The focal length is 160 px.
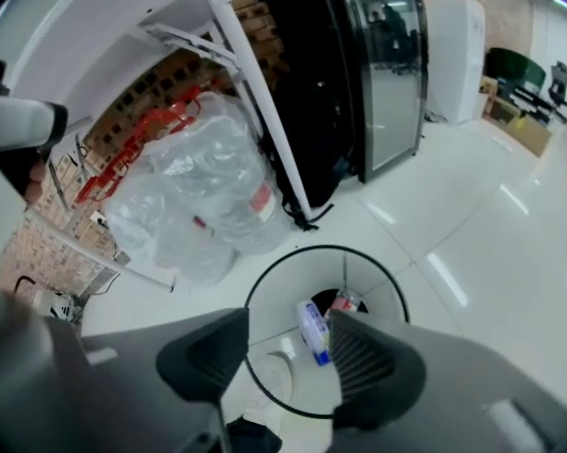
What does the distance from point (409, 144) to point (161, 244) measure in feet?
3.163

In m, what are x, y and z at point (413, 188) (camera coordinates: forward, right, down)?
(0.524, 0.512, -0.157)

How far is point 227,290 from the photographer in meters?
0.561

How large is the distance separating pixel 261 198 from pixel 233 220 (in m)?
0.094

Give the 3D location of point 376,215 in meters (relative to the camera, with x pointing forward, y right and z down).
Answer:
(0.523, 0.329, -0.040)

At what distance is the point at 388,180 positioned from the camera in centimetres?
58.6

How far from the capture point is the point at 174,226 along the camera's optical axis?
0.390m

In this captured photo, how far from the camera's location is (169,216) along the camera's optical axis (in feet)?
1.222

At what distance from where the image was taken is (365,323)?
0.062 metres

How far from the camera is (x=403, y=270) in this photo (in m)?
0.396

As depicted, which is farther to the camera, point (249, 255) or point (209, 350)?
point (249, 255)

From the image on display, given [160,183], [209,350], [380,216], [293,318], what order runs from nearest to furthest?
1. [209,350]
2. [160,183]
3. [293,318]
4. [380,216]

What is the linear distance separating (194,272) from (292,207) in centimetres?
40.3

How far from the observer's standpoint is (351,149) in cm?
51.4

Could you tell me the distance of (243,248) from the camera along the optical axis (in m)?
0.549

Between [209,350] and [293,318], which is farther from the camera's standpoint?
[293,318]

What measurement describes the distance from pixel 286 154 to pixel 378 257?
15.82 inches

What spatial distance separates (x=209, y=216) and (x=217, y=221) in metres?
0.023

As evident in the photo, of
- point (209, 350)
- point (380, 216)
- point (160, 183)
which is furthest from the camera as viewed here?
point (380, 216)

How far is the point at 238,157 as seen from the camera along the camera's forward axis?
1.087ft

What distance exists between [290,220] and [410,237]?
432 millimetres

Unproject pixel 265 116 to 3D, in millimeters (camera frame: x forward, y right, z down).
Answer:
(320, -41, -244)

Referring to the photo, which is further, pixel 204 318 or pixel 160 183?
pixel 160 183
